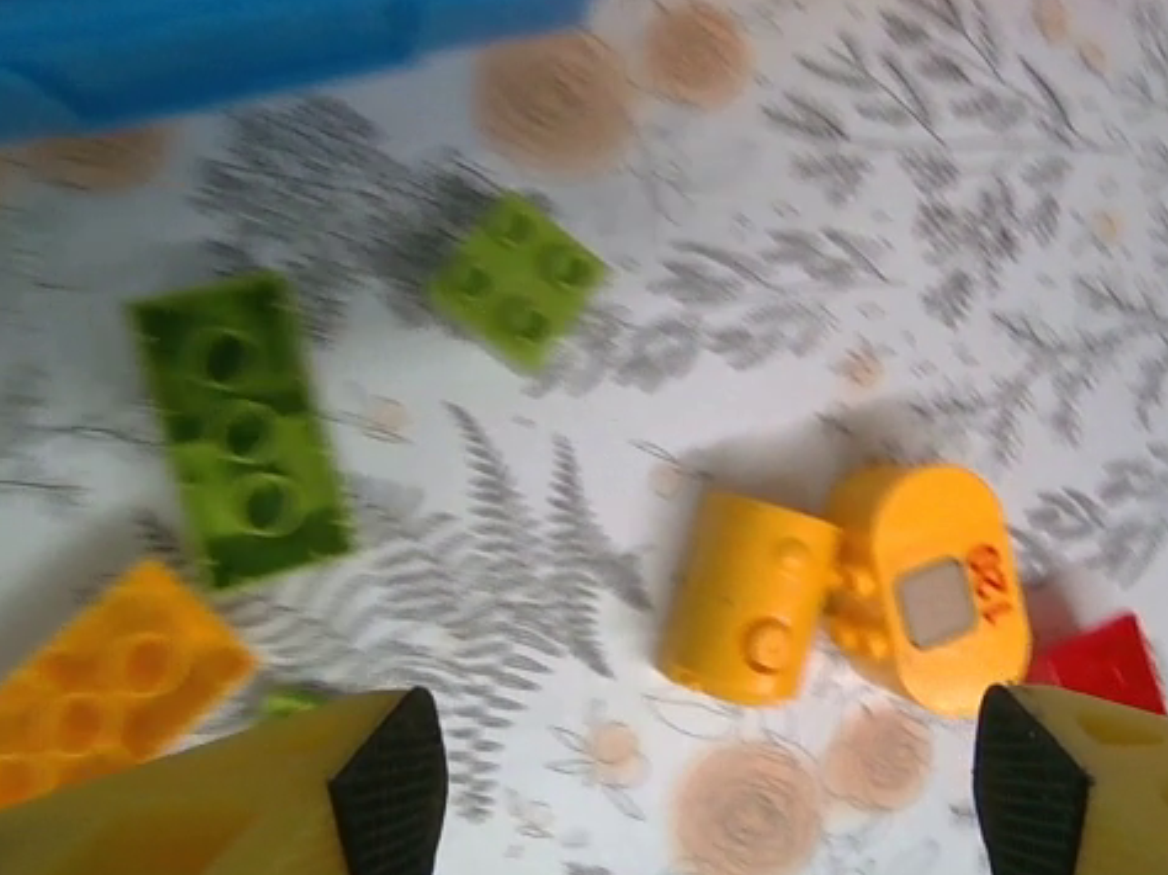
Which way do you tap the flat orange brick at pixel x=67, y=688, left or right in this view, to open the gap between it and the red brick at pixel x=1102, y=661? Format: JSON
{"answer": "left"}
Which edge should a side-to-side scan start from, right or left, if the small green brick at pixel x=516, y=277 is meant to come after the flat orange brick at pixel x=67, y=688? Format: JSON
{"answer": "left"}
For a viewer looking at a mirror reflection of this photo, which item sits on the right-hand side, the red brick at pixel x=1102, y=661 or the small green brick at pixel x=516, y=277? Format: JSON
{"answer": "the small green brick"}
